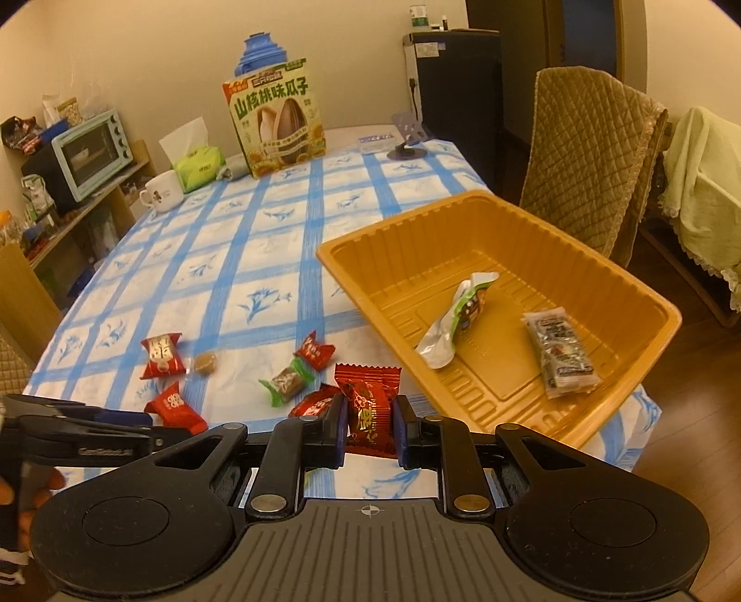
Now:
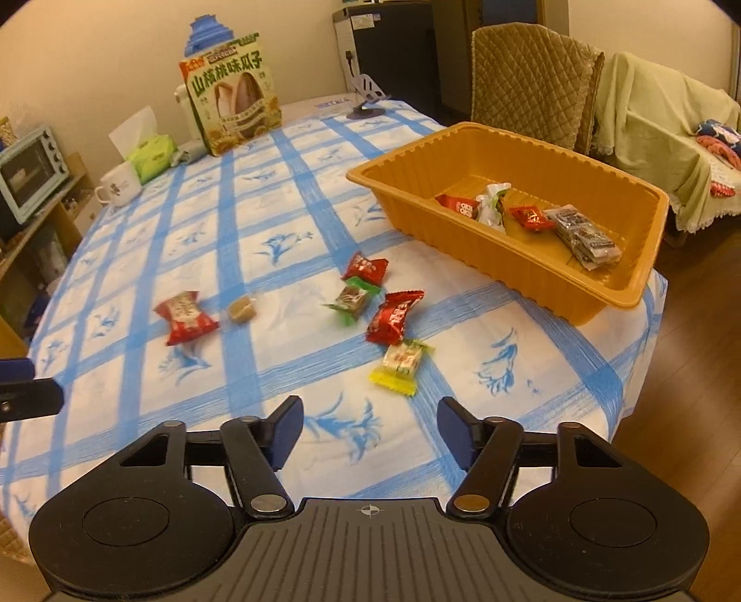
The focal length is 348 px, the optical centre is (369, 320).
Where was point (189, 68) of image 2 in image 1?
[232, 90]
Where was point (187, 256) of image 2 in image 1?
[189, 290]
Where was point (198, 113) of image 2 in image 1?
[239, 135]
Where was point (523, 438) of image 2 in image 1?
on the gripper
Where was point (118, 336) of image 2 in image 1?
[118, 352]
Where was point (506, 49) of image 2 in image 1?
[568, 95]
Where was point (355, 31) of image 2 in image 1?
[419, 59]
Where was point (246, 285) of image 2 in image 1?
[219, 336]
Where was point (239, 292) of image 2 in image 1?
[212, 343]
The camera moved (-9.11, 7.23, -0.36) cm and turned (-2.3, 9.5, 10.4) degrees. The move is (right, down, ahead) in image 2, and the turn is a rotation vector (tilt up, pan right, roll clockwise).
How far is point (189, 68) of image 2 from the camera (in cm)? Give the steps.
Match in image 1: (232, 90)
Lens distortion: too large to triangulate
Depth by eye ~ 47.9 cm
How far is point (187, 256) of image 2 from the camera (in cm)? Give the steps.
Match in image 1: (189, 290)
Lens distortion: too large to triangulate
Depth by eye ~ 38.3 cm
